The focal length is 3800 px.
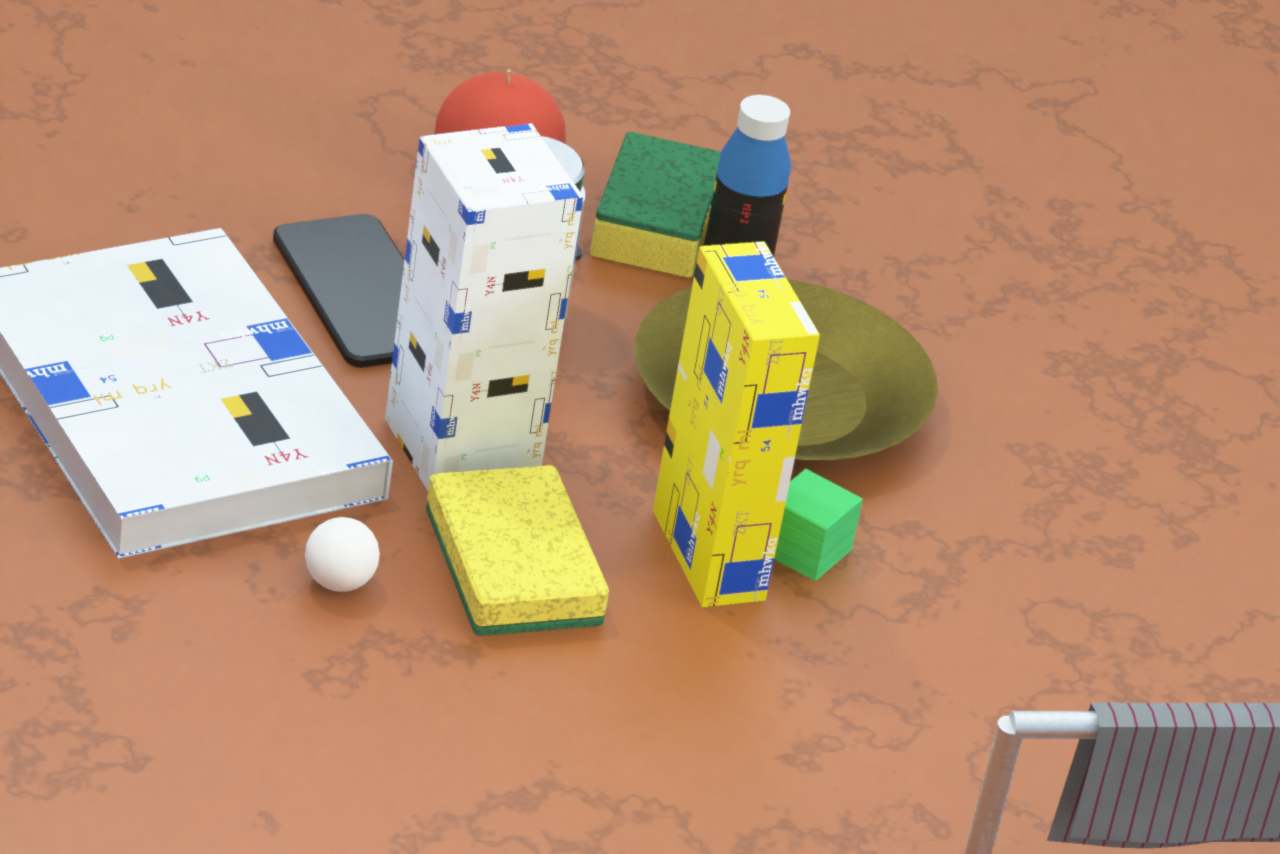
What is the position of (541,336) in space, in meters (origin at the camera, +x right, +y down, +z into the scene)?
(-0.054, -0.050, 2.091)

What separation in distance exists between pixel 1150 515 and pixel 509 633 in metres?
0.408

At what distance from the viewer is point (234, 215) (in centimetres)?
232.7

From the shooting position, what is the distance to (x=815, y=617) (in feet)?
6.864

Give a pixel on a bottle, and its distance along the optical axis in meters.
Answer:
(752, 177), 2.285 meters

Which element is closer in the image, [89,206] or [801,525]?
[801,525]

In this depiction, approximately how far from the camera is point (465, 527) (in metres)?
2.072

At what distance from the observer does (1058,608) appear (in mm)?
2128

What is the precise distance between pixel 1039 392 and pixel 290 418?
46.9 centimetres

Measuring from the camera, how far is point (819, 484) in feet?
6.973

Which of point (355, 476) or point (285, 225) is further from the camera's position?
point (285, 225)

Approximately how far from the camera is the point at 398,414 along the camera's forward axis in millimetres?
2160

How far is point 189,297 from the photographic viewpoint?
7.229 feet

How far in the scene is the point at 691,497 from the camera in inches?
82.10

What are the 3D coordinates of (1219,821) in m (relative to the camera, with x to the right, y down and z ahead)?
(0.277, 0.188, 1.815)

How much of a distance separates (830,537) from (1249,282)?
45.3cm

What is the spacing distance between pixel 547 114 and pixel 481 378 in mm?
305

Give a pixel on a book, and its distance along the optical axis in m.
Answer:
(180, 394), 2.128 m

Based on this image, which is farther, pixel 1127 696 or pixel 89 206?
pixel 89 206
